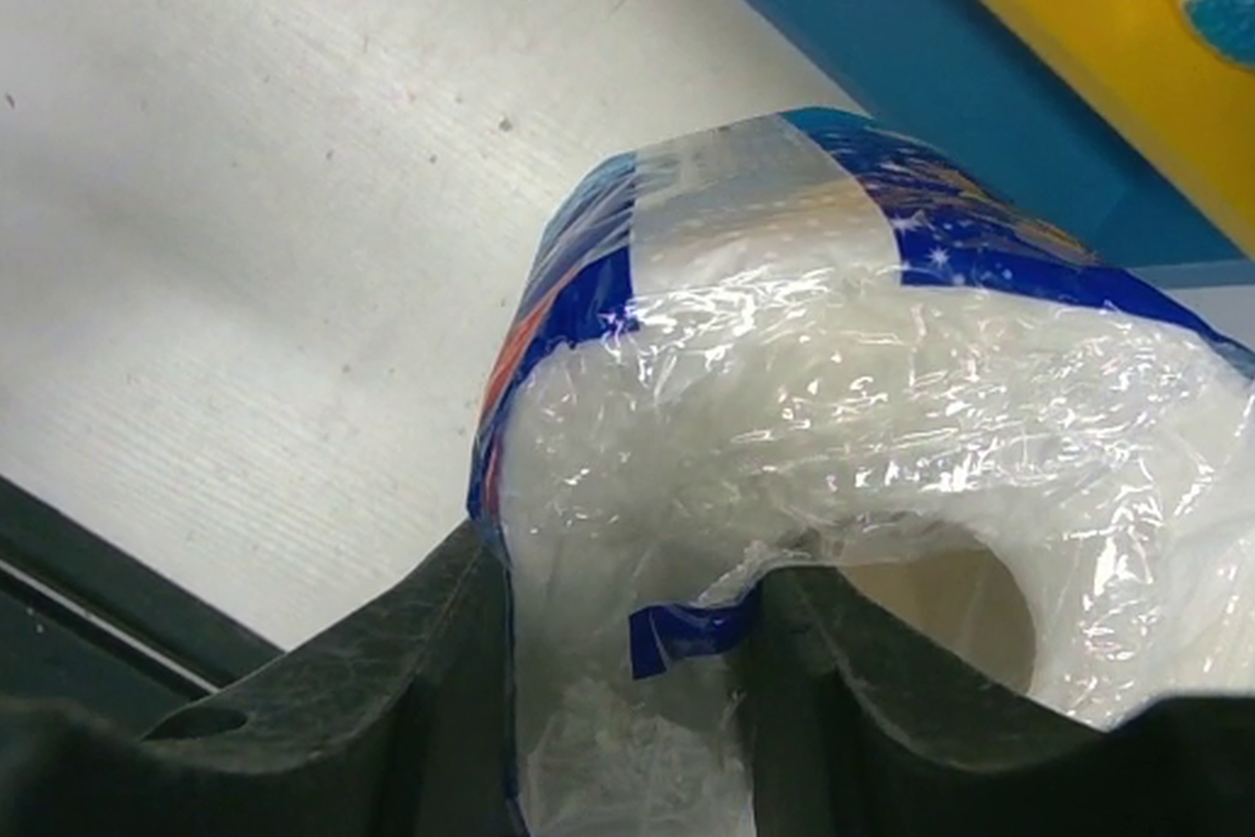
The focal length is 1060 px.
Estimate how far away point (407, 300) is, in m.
0.419
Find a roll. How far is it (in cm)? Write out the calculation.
Pixel: (833, 373)
Edge pixels: (514, 653), (1177, 304)
Size in the image = sqrt((1177 - 514)**2 + (653 - 304)**2) = 749 px
True size ~ 8.2 cm
Distance from the camera = focal length * true size / size in the image = 1060 * 8.2 / 749 = 11.6 cm
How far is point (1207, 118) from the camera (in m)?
0.304
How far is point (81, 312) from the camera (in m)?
0.404
